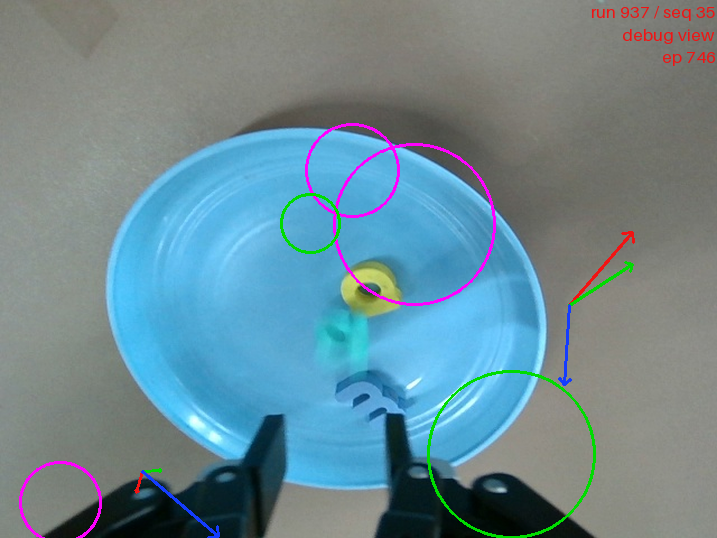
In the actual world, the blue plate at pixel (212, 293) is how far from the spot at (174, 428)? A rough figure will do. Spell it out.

Twelve centimetres

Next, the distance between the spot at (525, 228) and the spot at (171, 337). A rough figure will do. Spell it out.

Eighteen centimetres

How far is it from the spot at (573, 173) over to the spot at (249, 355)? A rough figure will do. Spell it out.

Seventeen centimetres

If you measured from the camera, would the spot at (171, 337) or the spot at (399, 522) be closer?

The spot at (399, 522)

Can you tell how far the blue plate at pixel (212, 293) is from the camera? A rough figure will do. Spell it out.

Twenty-one centimetres

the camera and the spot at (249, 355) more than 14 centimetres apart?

Yes

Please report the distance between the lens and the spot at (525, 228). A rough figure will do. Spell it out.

Nineteen centimetres

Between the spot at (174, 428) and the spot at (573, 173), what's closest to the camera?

The spot at (573, 173)

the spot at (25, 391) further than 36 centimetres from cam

No

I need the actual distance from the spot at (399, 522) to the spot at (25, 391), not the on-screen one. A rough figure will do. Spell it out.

Twenty-eight centimetres

